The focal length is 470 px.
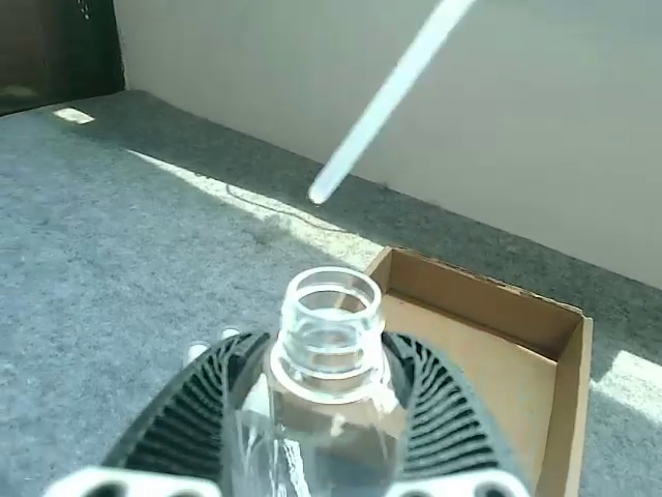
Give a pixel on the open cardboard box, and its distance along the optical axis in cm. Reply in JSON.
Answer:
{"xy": [494, 347], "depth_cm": 34.1}

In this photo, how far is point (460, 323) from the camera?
0.36 m

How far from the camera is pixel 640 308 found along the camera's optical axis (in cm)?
40.1

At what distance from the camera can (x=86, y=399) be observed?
0.28m

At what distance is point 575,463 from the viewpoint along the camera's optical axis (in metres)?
0.23

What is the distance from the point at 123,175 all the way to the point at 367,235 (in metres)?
0.27

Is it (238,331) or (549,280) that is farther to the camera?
(549,280)

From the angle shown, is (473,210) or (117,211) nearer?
(117,211)

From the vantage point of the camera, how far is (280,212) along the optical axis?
0.47m

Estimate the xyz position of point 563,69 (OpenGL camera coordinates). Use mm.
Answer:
(187, 152, -398)

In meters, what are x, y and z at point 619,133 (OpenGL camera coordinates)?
(0.233, 0.098, -0.396)

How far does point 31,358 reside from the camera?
29.6cm

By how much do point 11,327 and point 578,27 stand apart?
18.88 inches

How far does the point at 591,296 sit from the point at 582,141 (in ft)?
0.45

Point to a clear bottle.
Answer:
(332, 329)

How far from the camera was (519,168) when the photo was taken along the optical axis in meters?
0.45

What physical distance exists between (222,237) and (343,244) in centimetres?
11.1

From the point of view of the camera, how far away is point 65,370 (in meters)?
0.29

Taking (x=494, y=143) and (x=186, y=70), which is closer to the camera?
(x=494, y=143)
